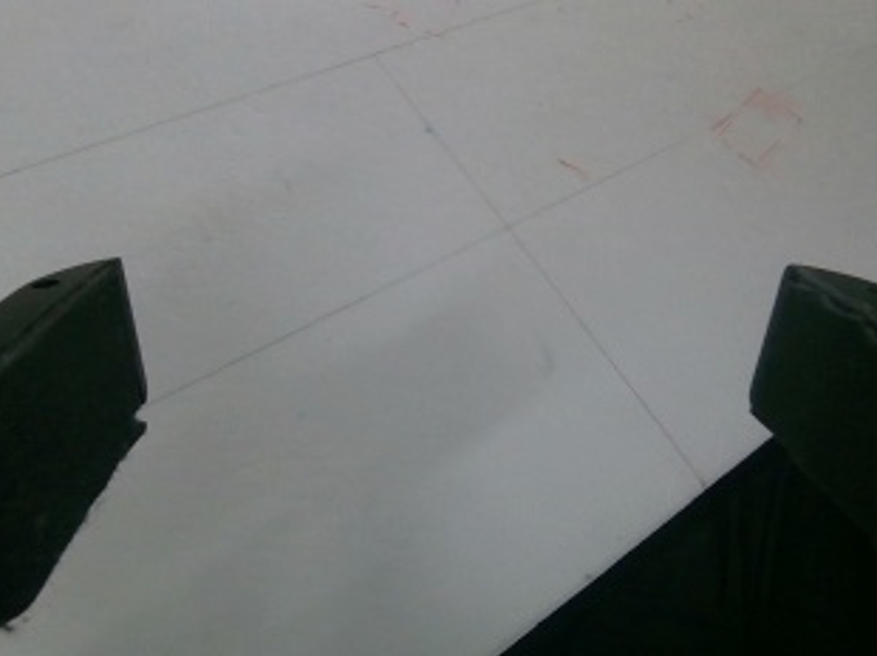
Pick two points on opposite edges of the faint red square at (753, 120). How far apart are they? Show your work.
Physical size ≈ 2.6 cm
Edges: (738, 106), (783, 146)
Size in the image = √((783 − 738)² + (146 − 106)²) = 60 px
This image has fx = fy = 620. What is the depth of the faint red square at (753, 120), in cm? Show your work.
Depth = focal length × physical size / size in the image = 620 × 2.6 / 60 = 26.9 cm
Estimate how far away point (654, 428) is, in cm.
19.8
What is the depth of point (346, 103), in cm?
23.3
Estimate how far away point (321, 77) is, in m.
0.236
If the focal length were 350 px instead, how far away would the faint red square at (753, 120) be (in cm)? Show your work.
Depth = focal length × physical size / size in the image = 350 × 2.6 / 60 = 15.2 cm
